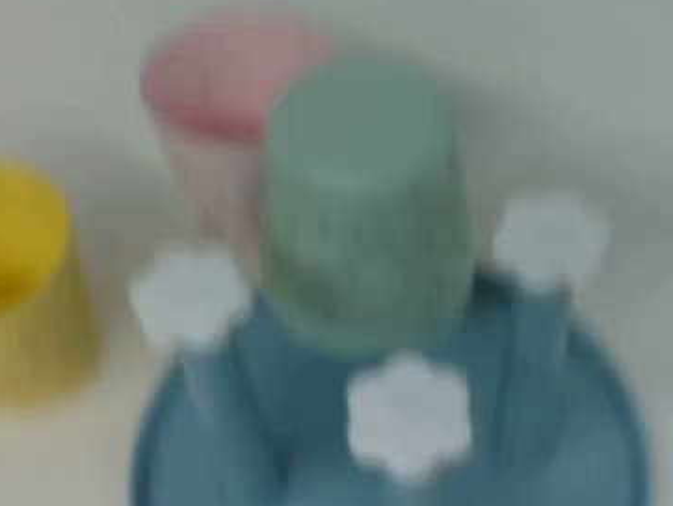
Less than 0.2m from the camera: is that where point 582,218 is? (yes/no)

no

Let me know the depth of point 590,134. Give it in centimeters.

Depth: 52.7cm.

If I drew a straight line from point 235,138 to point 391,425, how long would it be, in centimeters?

Somewhere around 24.8cm.

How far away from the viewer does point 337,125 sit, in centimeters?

Roughly 34.1cm from the viewpoint.

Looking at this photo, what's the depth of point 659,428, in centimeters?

It's 43.1cm away.

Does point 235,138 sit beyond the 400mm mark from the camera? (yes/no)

yes

